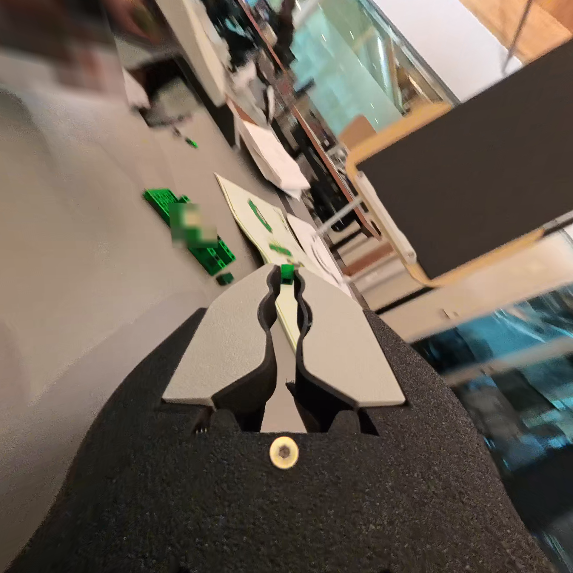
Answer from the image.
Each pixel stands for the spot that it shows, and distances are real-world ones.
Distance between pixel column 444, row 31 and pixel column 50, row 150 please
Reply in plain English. Just about 518.6 centimeters.
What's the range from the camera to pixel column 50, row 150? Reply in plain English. Around 16.9 centimeters.
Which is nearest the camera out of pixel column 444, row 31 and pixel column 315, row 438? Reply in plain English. Pixel column 315, row 438 is closer to the camera.
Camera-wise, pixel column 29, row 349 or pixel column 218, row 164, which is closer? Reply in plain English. Going with pixel column 29, row 349.
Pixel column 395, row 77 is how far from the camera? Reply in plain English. Somewhere near 374.3 centimeters.
